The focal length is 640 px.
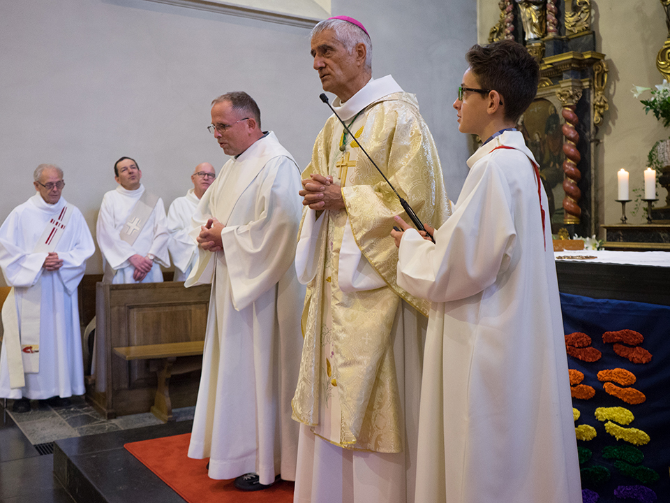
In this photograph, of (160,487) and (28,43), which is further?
(28,43)

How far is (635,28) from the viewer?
7081 millimetres

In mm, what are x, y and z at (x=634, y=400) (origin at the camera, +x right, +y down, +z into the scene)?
(1165, 579, 2483)

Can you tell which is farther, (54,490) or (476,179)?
(54,490)

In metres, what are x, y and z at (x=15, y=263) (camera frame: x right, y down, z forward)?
(-2.74, 0.10, 5.44)

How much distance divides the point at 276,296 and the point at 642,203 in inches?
210

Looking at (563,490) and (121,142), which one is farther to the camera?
(121,142)

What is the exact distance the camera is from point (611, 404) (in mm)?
2592

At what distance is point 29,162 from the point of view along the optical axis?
6387 millimetres

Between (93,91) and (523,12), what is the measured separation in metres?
5.15

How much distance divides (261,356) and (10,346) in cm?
337

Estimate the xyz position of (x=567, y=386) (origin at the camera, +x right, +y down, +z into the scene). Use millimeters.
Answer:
(690, 402, 1898)

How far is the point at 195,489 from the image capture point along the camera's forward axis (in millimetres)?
2875

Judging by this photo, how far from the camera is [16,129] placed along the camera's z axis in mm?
6328

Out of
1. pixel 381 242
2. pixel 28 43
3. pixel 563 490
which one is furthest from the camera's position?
pixel 28 43

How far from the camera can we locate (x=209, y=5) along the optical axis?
7421 millimetres

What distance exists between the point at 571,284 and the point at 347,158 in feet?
3.98

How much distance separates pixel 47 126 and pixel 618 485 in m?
6.10

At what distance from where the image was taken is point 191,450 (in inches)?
121

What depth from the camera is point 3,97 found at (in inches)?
246

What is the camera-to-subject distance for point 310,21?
809 centimetres

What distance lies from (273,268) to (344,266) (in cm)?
79

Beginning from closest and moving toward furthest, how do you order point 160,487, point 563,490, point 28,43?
point 563,490 < point 160,487 < point 28,43
